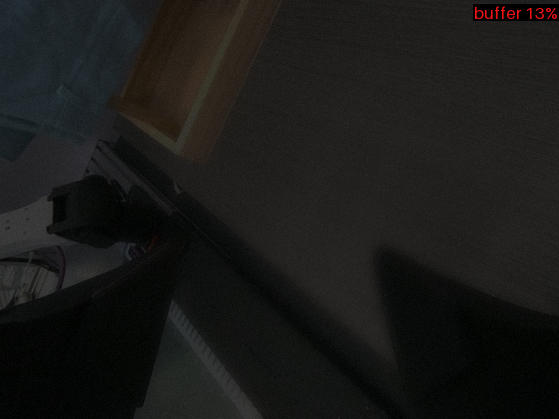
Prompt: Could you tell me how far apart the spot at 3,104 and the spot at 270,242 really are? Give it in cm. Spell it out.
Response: thirty-two centimetres

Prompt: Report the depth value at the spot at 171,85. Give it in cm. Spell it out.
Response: sixty centimetres

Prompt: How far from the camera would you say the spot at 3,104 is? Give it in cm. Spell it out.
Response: thirty-six centimetres

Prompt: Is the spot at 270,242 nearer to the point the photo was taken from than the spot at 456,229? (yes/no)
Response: no

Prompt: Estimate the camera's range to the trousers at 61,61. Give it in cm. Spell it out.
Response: thirty-eight centimetres

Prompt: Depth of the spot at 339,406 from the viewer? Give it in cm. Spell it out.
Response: thirty-three centimetres

